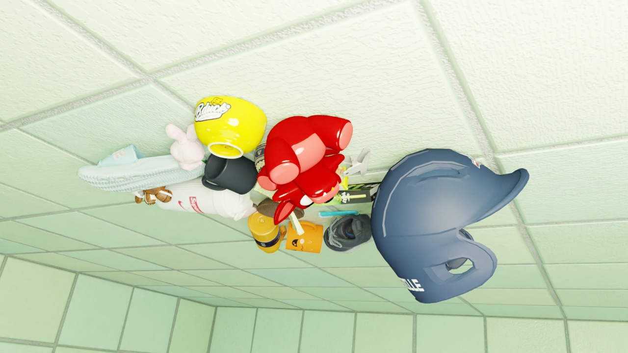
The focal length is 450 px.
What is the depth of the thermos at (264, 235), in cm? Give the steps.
Edges: (248, 217), (282, 240)
Physical span across the line of sight: about 11.5 cm
Span in the image = sqrt((282 - 248)^2 + (240 - 217)^2) = 41 px
Depth = focal length * physical span / span in the image = 450 * 11.5 / 41 = 126.2 cm
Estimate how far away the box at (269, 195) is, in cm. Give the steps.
Edges: (256, 183), (304, 231)
Physical span across the line of sight: about 14.0 cm
Span in the image = sqrt((304 - 256)^2 + (231 - 183)^2) = 68 px
Depth = focal length * physical span / span in the image = 450 * 14.0 / 68 = 92.6 cm
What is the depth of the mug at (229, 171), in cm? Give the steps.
Edges: (202, 177), (257, 177)
Physical span across the line of sight: about 10.7 cm
Span in the image = 257 - 202 = 55 px
Depth = focal length * physical span / span in the image = 450 * 10.7 / 55 = 87.5 cm
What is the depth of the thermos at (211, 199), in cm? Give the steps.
Edges: (157, 200), (250, 214)
Physical span across the line of sight: about 20.7 cm
Span in the image = sqrt((250 - 157)^2 + (214 - 200)^2) = 94 px
Depth = focal length * physical span / span in the image = 450 * 20.7 / 94 = 99.1 cm
